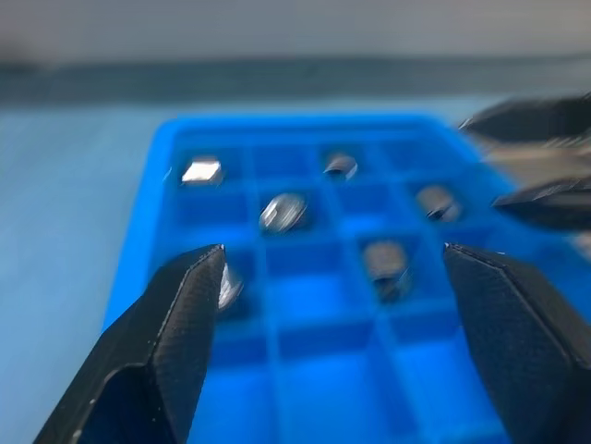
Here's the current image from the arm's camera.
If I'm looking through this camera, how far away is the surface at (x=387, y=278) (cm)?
21.8 centimetres
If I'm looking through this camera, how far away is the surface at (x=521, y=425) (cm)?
7.0 centimetres
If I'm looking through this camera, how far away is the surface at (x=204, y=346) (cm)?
8.3 centimetres
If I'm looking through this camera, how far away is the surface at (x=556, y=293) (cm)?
6.9 centimetres
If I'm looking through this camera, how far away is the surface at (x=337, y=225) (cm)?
24.4 centimetres
